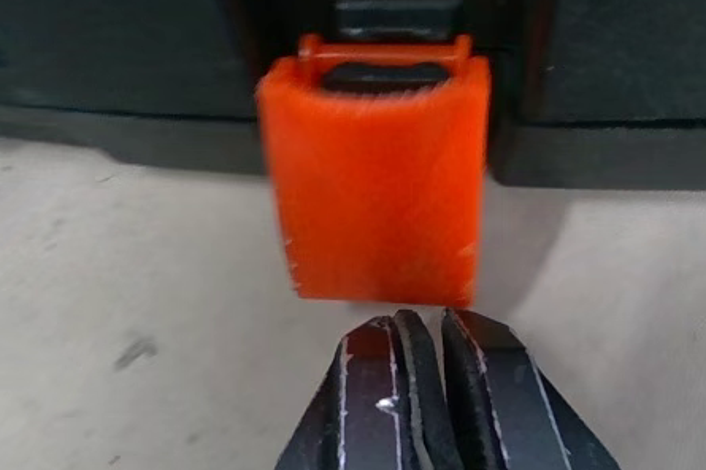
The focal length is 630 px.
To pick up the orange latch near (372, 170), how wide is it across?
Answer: 1.0 inches.
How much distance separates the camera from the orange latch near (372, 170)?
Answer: 2.9 inches.
